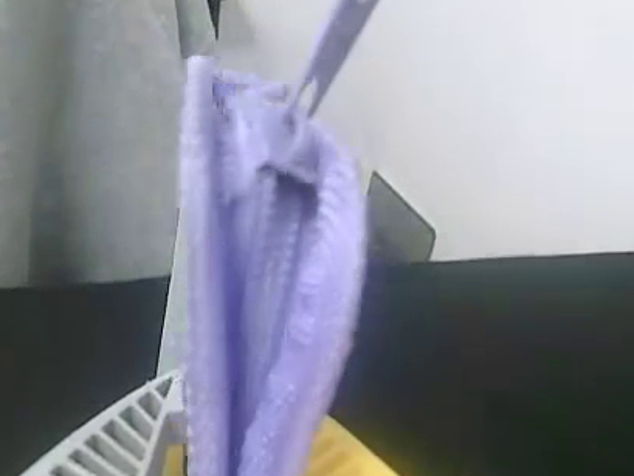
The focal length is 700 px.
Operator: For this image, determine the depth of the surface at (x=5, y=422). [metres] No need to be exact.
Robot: 0.32m or so.
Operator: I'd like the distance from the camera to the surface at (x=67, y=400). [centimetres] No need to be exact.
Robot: Approximately 34cm.
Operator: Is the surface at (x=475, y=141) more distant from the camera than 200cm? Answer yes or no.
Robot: No.
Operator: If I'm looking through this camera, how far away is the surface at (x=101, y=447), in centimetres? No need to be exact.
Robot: It's 11cm away.
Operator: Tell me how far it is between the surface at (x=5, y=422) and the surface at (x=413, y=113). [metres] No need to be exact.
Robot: Estimated: 1.20m.
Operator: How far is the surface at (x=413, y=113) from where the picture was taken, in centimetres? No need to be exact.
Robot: Its depth is about 143cm.
